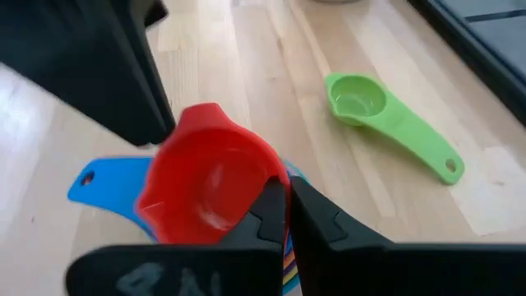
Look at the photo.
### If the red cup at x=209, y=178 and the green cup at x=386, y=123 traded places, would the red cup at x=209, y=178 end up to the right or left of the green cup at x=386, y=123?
right

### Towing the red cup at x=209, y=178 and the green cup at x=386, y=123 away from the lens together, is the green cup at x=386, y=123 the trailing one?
no

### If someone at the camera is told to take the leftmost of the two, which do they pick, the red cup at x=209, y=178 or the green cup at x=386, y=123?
the red cup

